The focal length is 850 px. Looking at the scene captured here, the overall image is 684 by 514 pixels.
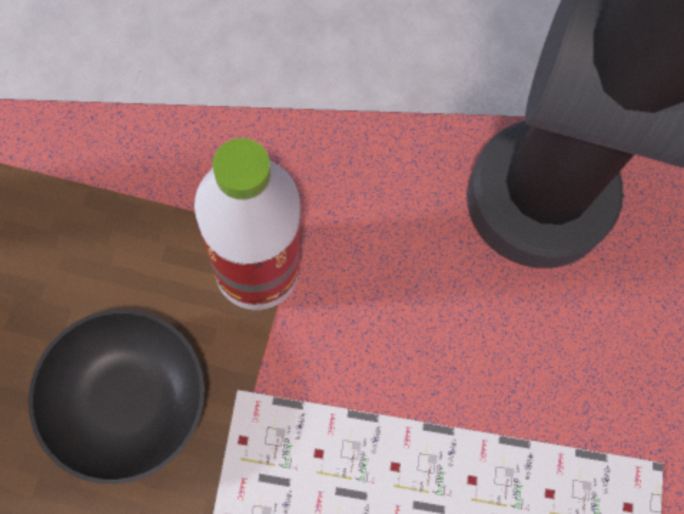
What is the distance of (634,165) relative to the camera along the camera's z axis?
0.662 meters

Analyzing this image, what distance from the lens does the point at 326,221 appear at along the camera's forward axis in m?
0.636

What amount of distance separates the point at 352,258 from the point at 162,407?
17.3 cm

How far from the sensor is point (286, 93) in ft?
4.963

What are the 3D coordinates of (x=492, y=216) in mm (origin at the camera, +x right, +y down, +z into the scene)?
(106, -28, 605)

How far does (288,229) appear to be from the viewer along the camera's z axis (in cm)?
49.2

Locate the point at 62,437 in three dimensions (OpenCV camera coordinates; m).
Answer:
(-0.188, 0.121, 0.561)

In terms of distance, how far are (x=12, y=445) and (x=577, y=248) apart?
1.359 ft

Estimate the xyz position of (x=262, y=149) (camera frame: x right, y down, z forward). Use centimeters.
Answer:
(-4.2, -5.7, 44.8)

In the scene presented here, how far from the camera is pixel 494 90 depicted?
1.534 m

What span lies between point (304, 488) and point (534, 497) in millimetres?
156

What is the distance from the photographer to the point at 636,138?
0.453 meters

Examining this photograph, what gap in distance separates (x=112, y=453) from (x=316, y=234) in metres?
0.213

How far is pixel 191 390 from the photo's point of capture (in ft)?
1.883

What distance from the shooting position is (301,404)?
59.1cm

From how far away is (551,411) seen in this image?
1.966 ft
